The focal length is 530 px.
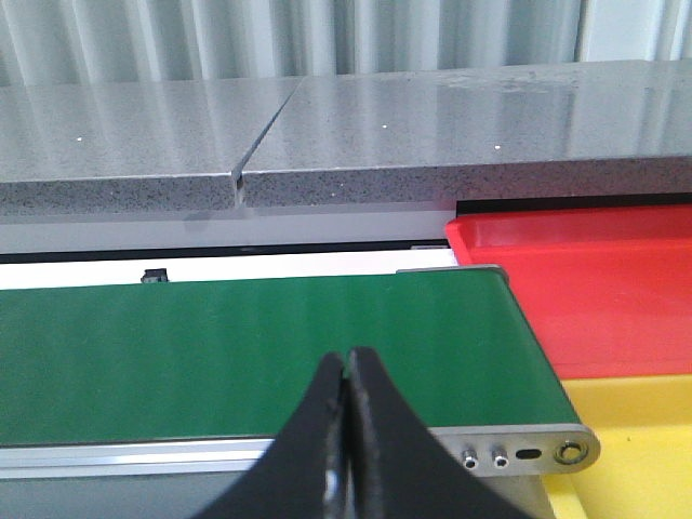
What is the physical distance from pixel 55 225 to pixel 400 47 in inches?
30.62

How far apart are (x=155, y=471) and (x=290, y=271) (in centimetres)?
29.4

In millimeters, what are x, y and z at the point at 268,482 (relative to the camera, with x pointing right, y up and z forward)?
(-9, -30, 68)

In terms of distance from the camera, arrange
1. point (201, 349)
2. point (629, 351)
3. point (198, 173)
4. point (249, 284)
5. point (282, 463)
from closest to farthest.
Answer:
point (282, 463) < point (201, 349) < point (249, 284) < point (629, 351) < point (198, 173)

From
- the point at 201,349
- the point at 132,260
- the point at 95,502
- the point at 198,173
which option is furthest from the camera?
the point at 132,260

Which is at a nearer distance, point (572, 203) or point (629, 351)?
point (629, 351)

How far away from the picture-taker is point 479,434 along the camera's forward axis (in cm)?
24.8

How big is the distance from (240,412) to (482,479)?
123 millimetres

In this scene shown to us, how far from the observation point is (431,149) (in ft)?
1.864

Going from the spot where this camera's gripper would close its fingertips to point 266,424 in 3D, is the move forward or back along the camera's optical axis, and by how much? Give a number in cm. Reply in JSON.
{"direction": "forward", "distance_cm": 14.3}

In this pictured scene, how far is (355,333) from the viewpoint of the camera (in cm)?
32.2

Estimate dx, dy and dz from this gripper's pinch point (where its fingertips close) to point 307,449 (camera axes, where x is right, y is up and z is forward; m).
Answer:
(-0.008, 0.003, -0.040)

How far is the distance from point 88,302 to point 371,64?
87.0 cm

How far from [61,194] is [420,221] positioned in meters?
0.366

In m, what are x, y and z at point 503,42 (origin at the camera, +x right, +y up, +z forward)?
(0.322, 0.410, 1.078)

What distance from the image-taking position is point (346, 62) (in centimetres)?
112.0

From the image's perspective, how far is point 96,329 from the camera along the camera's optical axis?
33.9 cm

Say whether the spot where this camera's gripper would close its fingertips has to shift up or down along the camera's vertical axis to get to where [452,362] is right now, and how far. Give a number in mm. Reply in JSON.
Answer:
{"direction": "down", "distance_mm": 32}

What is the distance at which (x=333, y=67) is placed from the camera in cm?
111.3

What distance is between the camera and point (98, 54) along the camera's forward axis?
1109 mm

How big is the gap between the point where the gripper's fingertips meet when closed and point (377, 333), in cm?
20.6

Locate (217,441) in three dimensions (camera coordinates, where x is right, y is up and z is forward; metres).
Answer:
(-0.059, -0.092, 0.254)

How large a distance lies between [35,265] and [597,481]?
561 millimetres

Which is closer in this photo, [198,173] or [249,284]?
[249,284]

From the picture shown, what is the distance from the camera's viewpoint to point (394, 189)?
53.2 centimetres

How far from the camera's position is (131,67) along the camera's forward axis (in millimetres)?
1134

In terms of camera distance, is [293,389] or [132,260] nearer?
[293,389]
